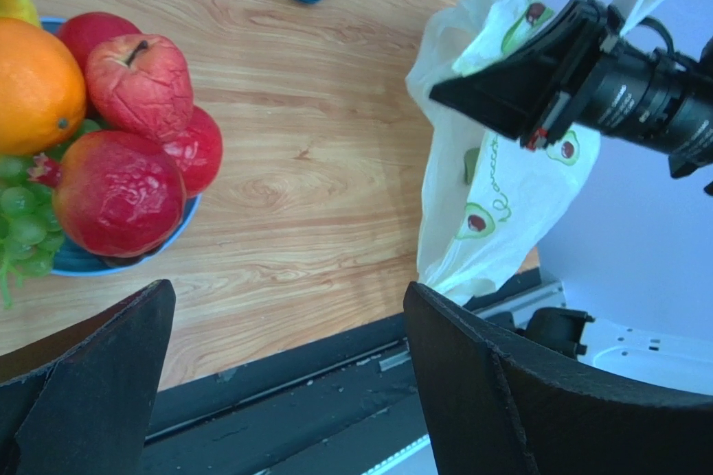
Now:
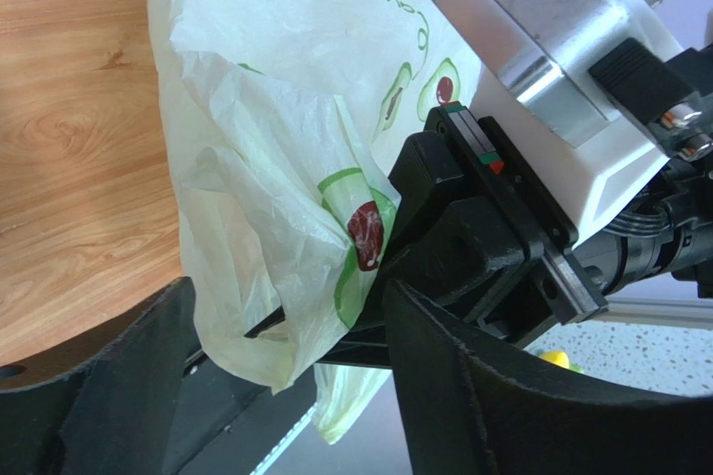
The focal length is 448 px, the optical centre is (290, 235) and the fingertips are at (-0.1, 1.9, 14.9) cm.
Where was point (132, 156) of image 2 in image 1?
[300, 216]
